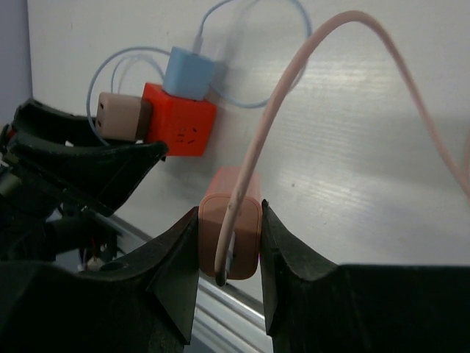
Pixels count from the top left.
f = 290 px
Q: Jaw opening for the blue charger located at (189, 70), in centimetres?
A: 4.4 cm
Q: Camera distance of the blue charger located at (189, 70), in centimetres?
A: 28.1 cm
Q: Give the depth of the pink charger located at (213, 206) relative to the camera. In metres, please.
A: 0.122 m
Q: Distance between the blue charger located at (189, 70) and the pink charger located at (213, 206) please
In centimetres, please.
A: 20.1 cm
